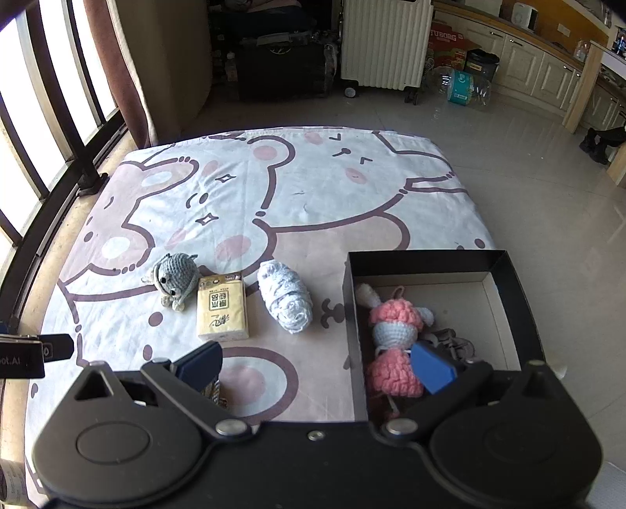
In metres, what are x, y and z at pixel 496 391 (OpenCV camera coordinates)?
(0.074, 0.053, 0.068)

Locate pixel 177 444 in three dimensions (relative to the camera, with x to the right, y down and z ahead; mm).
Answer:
(-34, 45, 40)

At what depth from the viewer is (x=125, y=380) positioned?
0.065 metres

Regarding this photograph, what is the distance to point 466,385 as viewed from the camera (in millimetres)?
67

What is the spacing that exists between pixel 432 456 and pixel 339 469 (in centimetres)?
2.3

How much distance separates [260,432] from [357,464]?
2.7cm

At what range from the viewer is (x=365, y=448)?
0.047 m

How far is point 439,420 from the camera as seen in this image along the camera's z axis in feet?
0.172

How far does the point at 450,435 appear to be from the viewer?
0.044 meters

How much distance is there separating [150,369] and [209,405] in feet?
0.112

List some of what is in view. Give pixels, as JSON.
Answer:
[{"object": "white yarn ball", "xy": [285, 296]}, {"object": "cartoon-print sheet", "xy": [313, 195]}, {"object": "curtain", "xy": [129, 71]}, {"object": "black box", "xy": [512, 297]}, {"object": "white suitcase", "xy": [385, 43]}, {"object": "yellow tissue pack", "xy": [221, 309]}]

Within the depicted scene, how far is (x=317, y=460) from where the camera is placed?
0.143ft

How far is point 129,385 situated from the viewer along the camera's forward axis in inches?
2.58

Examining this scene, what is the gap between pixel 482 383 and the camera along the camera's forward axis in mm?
67
